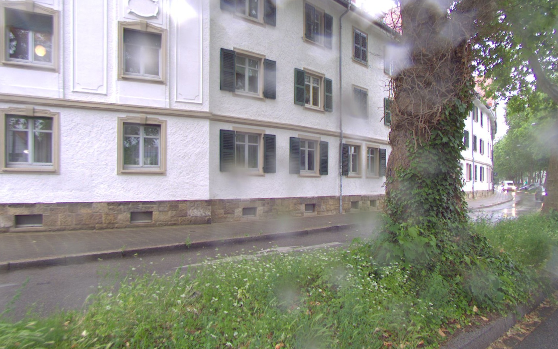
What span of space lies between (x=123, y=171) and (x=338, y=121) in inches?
407

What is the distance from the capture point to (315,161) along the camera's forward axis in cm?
1681

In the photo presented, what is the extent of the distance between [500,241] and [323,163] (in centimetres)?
995

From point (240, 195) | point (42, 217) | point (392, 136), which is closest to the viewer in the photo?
point (392, 136)

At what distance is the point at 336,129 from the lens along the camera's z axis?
1751 centimetres

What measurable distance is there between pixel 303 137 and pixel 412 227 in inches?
463

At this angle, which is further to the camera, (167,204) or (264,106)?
(264,106)

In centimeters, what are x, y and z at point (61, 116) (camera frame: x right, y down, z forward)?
(-662, -169, 1094)

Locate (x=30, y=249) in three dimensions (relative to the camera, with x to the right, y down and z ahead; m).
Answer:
(-5.48, 1.60, 7.87)

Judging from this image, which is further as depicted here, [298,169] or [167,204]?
[298,169]

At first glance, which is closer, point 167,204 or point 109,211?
point 109,211

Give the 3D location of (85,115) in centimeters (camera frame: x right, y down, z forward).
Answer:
(-604, -178, 1120)

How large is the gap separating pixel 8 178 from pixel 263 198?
8.29m

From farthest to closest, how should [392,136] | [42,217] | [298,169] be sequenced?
[298,169] > [42,217] > [392,136]

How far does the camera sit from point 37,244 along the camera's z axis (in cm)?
856

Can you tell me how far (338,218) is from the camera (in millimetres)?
14784

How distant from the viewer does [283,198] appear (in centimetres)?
1509

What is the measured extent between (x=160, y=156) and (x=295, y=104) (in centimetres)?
632

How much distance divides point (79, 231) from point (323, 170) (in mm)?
10225

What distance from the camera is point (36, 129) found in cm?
1083

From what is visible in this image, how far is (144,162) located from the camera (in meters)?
12.4

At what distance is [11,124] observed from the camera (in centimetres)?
1090

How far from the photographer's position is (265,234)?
10.8 metres
